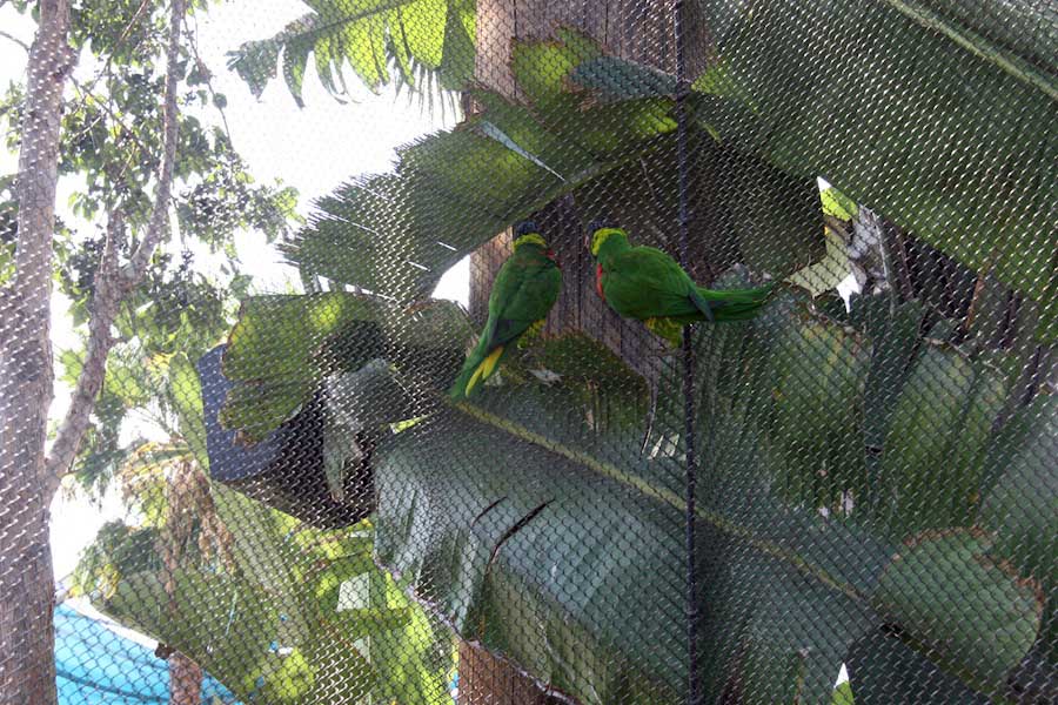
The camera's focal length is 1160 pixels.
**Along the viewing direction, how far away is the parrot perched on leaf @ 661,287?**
Roughly 1.53 metres.

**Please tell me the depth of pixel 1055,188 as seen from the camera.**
Roughly 1.63 metres.

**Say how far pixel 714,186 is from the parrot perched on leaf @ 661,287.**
Roughly 0.36 metres.

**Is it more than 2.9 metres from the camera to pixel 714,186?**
No.

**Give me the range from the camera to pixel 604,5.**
Roughly 1.79 metres.

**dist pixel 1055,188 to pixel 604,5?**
Roughly 0.71 metres.

